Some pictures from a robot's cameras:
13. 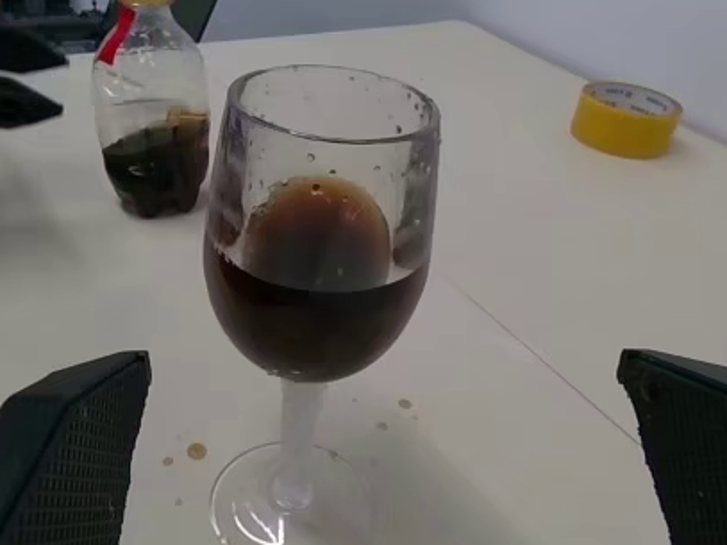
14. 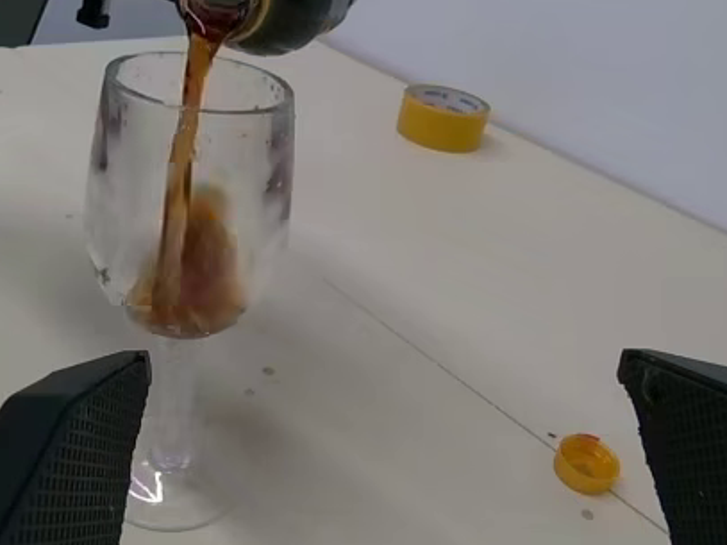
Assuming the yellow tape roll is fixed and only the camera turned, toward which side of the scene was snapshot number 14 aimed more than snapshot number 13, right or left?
right
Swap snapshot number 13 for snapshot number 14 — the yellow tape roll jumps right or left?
left
